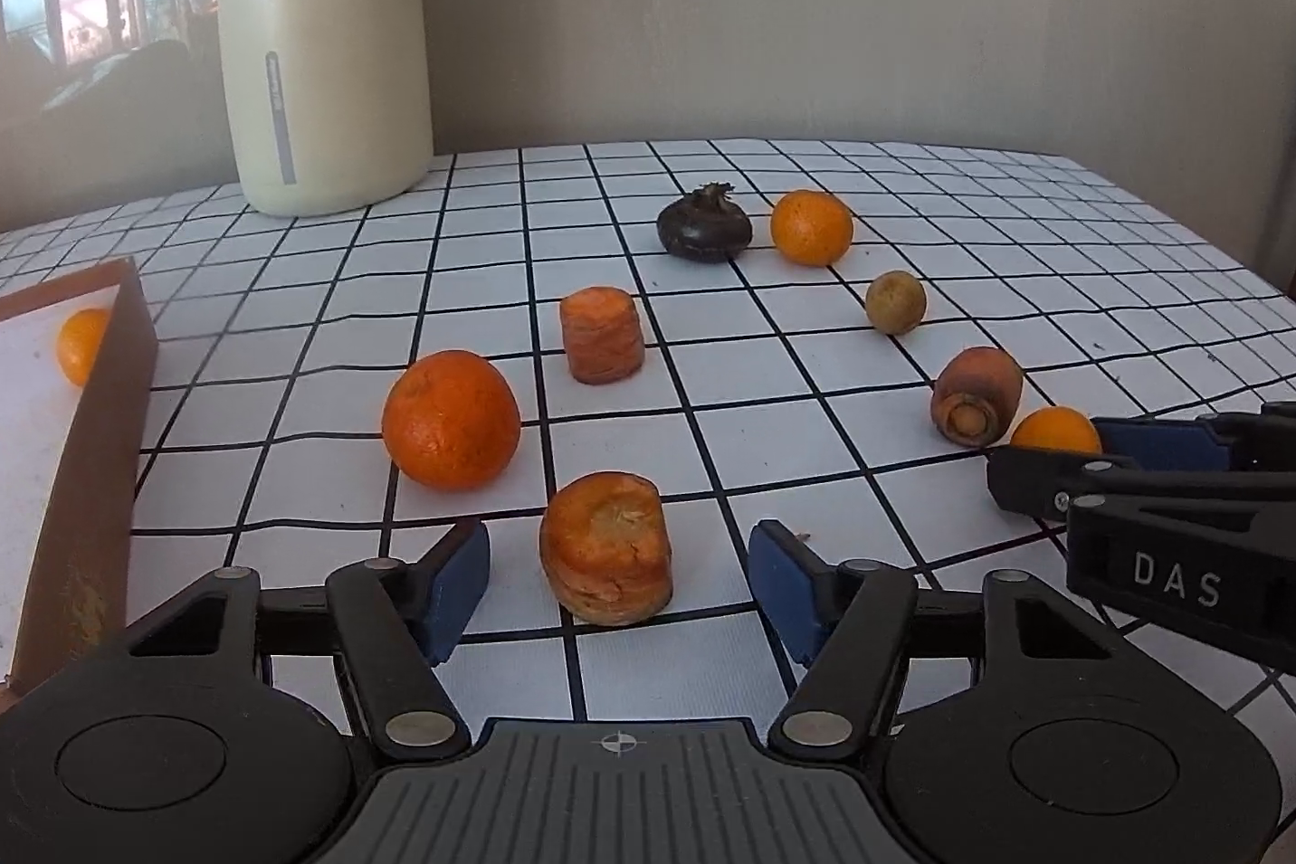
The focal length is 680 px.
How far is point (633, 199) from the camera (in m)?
0.390
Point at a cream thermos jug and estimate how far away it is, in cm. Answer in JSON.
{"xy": [319, 18], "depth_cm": 31.5}
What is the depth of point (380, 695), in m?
0.066
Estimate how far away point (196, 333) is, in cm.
26.8
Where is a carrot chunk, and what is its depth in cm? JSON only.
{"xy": [607, 547], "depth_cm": 14.6}
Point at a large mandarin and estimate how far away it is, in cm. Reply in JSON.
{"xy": [451, 420], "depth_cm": 17.4}
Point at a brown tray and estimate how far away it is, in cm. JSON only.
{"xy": [89, 462], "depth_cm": 14.6}
